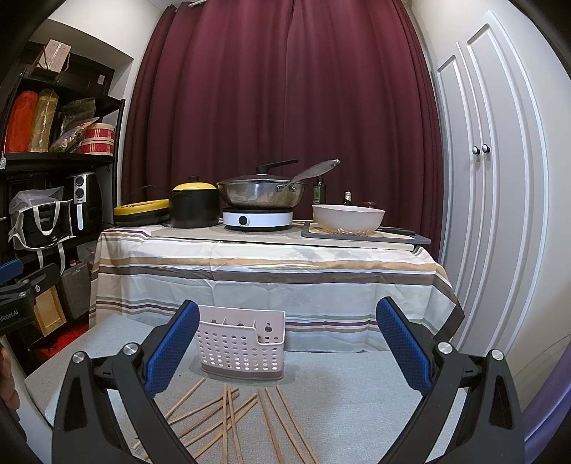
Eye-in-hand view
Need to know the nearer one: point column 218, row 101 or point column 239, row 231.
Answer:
Point column 239, row 231.
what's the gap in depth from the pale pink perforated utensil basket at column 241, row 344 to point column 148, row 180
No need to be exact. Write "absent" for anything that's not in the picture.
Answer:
About 69cm.
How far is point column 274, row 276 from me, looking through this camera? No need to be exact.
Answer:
About 57cm.
